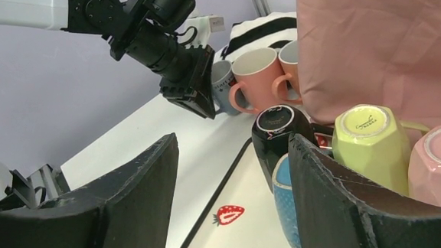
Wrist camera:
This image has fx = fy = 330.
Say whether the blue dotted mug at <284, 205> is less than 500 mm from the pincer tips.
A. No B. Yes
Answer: B.
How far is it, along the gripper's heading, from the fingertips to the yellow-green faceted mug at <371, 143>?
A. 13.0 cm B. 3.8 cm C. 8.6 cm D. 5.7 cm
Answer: C.
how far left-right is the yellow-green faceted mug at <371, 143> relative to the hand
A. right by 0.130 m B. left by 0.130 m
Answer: A.
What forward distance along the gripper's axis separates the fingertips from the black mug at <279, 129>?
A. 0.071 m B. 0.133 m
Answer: B.
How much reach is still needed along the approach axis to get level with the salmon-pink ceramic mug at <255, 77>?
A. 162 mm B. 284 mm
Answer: B.
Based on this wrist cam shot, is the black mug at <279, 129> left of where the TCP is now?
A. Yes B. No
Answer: B.
